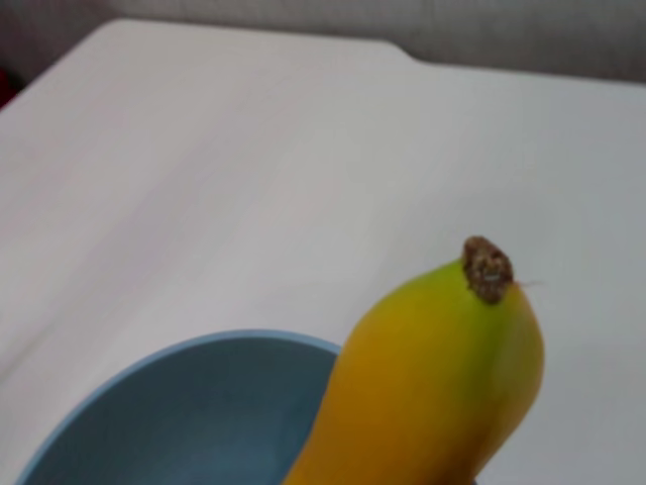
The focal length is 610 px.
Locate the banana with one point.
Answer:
(433, 385)

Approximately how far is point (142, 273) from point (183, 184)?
0.311ft

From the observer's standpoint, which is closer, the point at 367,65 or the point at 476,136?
the point at 476,136

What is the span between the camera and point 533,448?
297 mm

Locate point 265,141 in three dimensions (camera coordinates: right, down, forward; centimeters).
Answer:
(-5.5, -8.8, 52.6)

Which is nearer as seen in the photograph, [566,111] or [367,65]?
[566,111]

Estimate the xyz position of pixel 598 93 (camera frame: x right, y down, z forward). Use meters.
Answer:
(0.197, -0.110, 0.452)

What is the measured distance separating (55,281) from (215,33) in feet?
1.11

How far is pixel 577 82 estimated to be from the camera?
46.7 cm

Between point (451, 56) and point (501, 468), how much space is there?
1.246 feet

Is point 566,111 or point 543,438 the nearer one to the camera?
point 543,438

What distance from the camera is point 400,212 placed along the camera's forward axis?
16.81 inches

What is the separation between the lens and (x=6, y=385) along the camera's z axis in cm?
42.0

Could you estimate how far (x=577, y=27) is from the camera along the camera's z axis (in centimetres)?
47.5

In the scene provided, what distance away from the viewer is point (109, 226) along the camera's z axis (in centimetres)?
50.5

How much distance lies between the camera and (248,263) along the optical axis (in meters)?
0.43

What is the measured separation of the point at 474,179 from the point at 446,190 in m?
0.02

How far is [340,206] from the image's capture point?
448 millimetres
